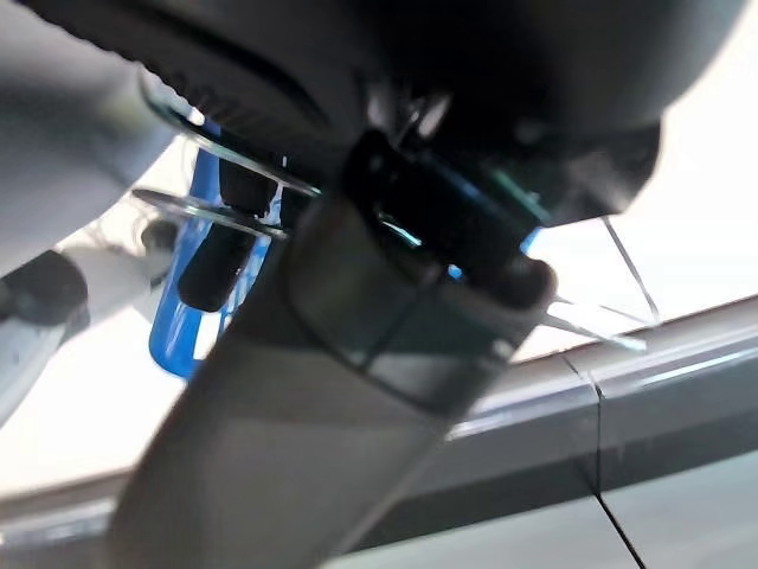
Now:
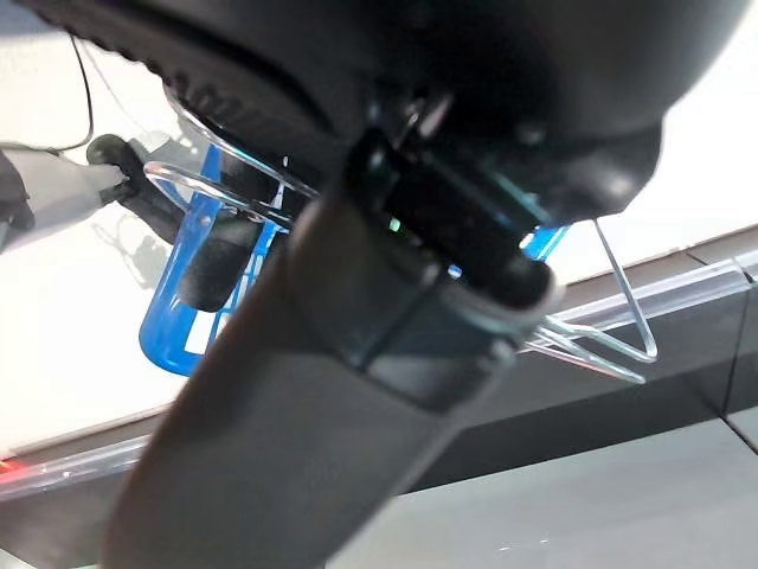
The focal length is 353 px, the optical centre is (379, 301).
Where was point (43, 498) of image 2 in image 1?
out of view
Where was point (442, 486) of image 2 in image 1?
[355, 550]
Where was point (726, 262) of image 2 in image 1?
[585, 374]
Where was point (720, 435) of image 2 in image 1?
[591, 512]
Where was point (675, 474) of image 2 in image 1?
[549, 549]
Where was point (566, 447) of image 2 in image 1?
[464, 517]
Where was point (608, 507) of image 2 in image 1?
out of view
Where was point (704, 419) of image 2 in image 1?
[581, 496]
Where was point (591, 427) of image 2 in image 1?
[483, 501]
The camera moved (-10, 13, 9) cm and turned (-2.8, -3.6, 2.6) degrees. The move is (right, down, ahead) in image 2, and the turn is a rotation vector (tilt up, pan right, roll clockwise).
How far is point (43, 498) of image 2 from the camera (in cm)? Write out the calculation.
Same point in image 1: out of view, so can't triangulate
Estimated depth ≈ 66.7 cm
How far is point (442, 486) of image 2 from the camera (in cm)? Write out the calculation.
Same point in image 1: (355, 550)
Lens distortion: small
With the camera's turn undone = (355, 550) rotated by (2.8, 3.6, -2.6) degrees = (388, 525)
Shift in x = 388 - 442 = -54 px
Pixels from centre = 388 - 379 = 9 px
Depth = (focal length × move right - pixels from centre × move ahead) / shift = (353 × (-10) - 9 × 9) / (-54) = (-3530 - 81) / (-54) = -3611 / (-54) = 66.9 cm
